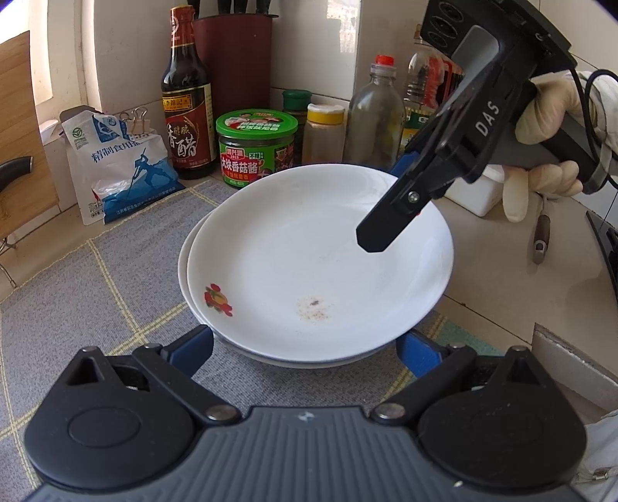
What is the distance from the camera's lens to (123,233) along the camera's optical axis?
0.879ft

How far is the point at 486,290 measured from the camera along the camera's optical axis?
23.3 centimetres

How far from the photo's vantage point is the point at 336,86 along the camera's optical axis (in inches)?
13.44

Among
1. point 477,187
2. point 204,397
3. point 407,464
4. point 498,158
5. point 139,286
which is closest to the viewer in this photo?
point 407,464

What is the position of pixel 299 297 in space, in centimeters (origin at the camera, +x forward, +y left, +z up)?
(18.5, 0.6, -2.5)

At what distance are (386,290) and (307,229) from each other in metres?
0.08

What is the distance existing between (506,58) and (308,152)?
0.28 m

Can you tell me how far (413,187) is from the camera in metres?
0.12

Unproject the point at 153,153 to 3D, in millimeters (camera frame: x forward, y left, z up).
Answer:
(304, 192, 130)

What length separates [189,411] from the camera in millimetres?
60

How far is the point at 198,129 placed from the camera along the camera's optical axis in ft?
1.06

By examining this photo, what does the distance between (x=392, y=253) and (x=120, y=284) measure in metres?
0.23

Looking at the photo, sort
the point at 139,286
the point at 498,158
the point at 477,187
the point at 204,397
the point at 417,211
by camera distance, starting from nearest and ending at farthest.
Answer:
the point at 204,397, the point at 417,211, the point at 498,158, the point at 139,286, the point at 477,187

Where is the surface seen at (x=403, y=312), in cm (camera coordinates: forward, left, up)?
(15.1, -5.2, -3.0)

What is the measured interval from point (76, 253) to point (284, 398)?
0.27 metres

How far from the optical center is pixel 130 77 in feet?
0.97

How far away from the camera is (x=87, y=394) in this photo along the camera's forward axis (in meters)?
0.05

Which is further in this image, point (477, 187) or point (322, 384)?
point (477, 187)

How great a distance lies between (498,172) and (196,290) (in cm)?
33.7

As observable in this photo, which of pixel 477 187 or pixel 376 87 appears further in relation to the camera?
pixel 477 187

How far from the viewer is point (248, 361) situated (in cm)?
17.4

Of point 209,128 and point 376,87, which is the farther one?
point 209,128

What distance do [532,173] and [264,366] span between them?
21.9cm
